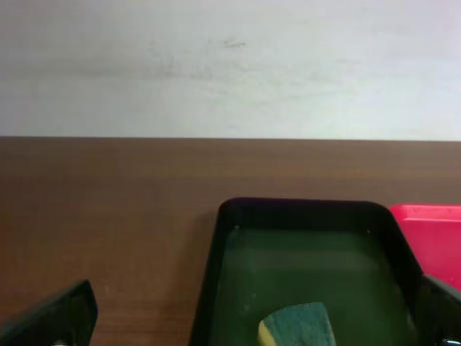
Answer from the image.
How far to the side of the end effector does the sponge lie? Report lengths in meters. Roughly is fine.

right: 0.03

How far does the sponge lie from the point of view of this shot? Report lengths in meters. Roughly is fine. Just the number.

0.24

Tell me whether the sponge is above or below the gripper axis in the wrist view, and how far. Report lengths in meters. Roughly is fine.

down: 0.13

